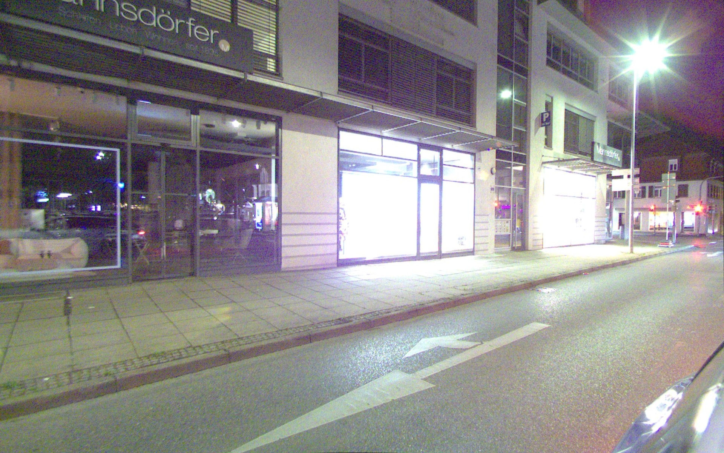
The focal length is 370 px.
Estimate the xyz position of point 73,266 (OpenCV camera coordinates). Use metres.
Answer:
(-5.06, 0.75, 6.68)

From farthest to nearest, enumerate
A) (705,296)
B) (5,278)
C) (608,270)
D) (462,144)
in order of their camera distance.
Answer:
(462,144), (608,270), (705,296), (5,278)

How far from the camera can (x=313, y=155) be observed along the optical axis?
9.21 m

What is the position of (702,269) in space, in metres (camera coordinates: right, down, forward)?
(10.45, 1.37, 11.33)

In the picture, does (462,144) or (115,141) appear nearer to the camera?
(115,141)

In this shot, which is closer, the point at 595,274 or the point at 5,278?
the point at 5,278

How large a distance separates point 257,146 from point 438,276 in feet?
22.9

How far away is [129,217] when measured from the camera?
6.70 m

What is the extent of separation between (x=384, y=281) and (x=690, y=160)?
50.3m

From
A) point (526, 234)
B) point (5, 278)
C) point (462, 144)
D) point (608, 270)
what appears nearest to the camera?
point (5, 278)

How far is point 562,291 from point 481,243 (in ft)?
19.6

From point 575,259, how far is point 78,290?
13686 mm

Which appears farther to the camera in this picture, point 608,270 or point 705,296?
point 608,270

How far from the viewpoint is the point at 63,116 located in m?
8.79

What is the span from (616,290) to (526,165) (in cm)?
924

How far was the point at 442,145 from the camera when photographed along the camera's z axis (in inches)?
480

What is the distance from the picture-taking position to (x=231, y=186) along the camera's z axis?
44.4ft

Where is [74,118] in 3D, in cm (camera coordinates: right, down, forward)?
(-683, -240, 903)

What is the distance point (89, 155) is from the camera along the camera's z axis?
48.6 feet

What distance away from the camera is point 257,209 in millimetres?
11738

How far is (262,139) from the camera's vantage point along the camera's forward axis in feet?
37.2

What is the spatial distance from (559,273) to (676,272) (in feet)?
13.5

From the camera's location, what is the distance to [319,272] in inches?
337
